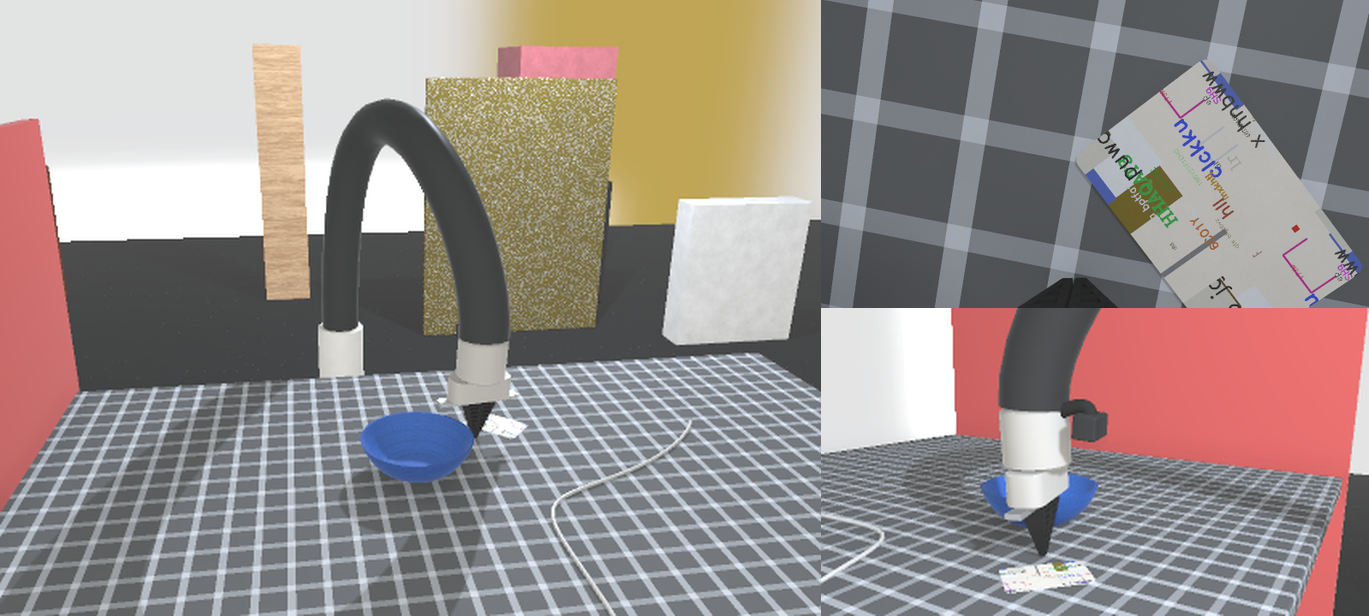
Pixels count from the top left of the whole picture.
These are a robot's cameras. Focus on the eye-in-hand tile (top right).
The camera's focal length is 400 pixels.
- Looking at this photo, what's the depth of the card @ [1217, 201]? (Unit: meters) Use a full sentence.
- The distance from the camera to the card @ [1217, 201] is 0.13 m.
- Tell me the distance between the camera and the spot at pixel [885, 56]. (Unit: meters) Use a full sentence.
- From the viewpoint of this photo, the spot at pixel [885, 56] is 0.13 m away.
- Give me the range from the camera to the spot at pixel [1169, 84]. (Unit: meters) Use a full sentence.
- Measured from the camera, the spot at pixel [1169, 84] is 0.13 m away.
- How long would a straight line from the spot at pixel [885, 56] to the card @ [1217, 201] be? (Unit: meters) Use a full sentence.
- The real-world distance between the spot at pixel [885, 56] and the card @ [1217, 201] is approximately 0.12 m.
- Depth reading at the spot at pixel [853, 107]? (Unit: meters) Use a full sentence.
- From where the picture was taken, the spot at pixel [853, 107] is about 0.13 m away.
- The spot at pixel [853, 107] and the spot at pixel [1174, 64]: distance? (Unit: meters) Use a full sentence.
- The distance of the spot at pixel [853, 107] from the spot at pixel [1174, 64] is about 0.11 m.
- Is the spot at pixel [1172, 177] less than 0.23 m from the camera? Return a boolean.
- true
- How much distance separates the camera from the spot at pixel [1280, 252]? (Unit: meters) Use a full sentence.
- The spot at pixel [1280, 252] sits 0.13 m from the camera.
